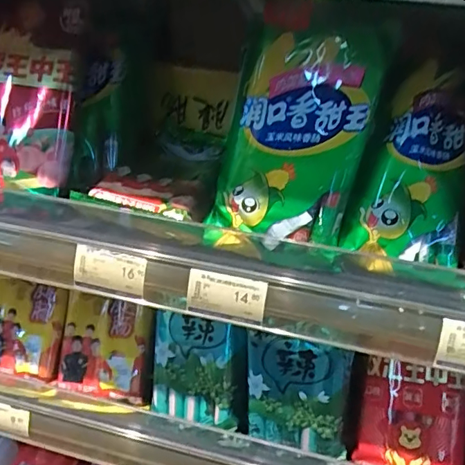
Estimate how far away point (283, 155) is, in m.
0.382
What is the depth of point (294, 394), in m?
0.461
